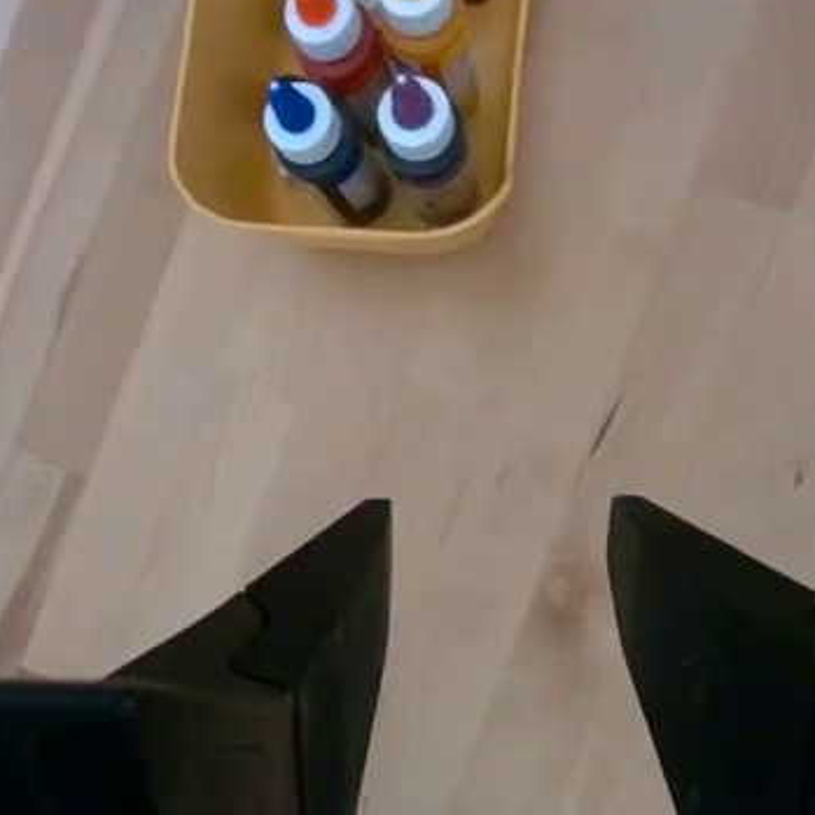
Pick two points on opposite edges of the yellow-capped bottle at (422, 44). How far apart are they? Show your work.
Physical span ≈ 3.2 cm
Edges: (391, 50), (467, 36)
Span in the image = √((467 - 391)² + (50 - 36)²) = 77 px
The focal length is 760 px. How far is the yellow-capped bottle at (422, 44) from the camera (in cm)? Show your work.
Distance from the camera = focal length × physical span / span in the image = 760 × 3.2 / 77 = 31.6 cm
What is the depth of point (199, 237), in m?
0.391
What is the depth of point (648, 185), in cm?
36.5
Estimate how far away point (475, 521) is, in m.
0.366
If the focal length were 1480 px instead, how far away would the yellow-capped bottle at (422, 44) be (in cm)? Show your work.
Distance from the camera = focal length × physical span / span in the image = 1480 × 3.2 / 77 = 61.5 cm
